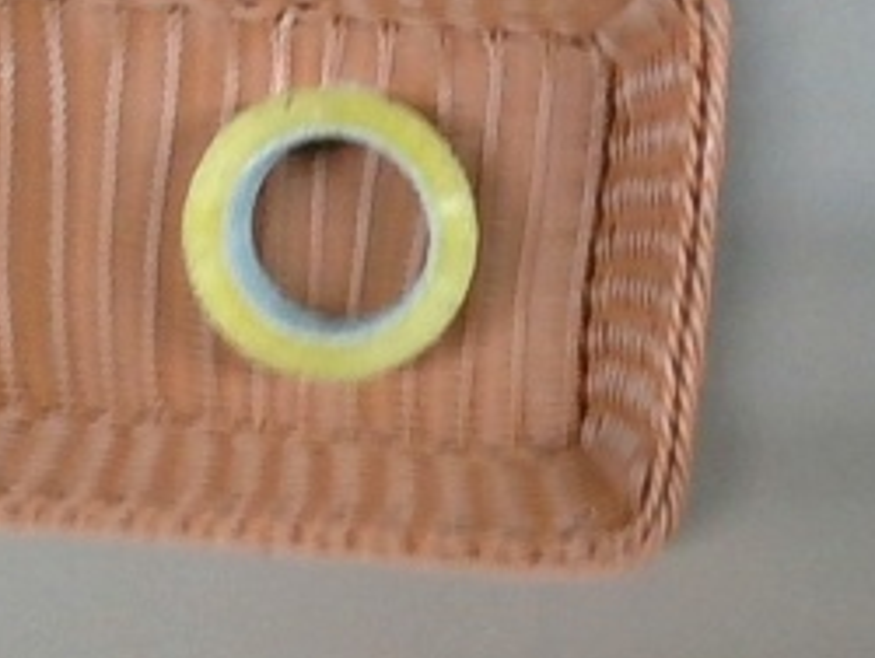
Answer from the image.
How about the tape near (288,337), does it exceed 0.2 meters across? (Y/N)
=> N
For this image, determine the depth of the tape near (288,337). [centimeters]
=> 54.2 centimeters
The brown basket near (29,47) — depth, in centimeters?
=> 55.4 centimeters
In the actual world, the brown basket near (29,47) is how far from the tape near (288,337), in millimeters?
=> 161 millimeters
